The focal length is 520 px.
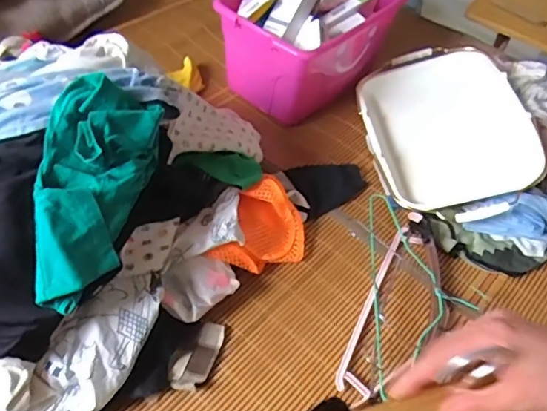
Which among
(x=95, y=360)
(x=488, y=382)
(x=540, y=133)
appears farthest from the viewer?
(x=540, y=133)

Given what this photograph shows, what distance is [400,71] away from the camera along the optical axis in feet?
3.657

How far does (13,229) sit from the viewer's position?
621 millimetres

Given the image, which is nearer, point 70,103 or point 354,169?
point 70,103

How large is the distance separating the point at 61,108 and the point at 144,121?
0.328ft

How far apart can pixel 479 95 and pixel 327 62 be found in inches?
12.80

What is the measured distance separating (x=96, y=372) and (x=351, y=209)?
52.0cm

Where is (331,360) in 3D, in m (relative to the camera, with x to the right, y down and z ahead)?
(0.090, 0.240, 0.805)

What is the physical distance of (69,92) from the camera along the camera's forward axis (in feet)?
2.108

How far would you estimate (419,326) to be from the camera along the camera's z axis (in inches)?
33.49

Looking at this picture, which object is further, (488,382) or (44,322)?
(44,322)

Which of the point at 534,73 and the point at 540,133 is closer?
the point at 540,133

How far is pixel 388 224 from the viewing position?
95.4 cm

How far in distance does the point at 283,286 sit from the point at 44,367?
1.233 ft

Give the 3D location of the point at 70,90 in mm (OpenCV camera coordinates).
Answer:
(-251, -143, 643)

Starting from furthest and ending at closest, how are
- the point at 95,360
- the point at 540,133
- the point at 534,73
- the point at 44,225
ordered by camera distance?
the point at 534,73 > the point at 540,133 > the point at 95,360 > the point at 44,225

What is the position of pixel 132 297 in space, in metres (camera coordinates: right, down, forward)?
(-0.195, 0.127, 0.717)

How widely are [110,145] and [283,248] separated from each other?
1.179 feet

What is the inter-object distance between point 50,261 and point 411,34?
115.4 centimetres

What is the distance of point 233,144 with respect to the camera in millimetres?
866

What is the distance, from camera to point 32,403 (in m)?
0.673

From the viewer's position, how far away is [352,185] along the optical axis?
1.002 meters

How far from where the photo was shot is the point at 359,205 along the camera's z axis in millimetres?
977
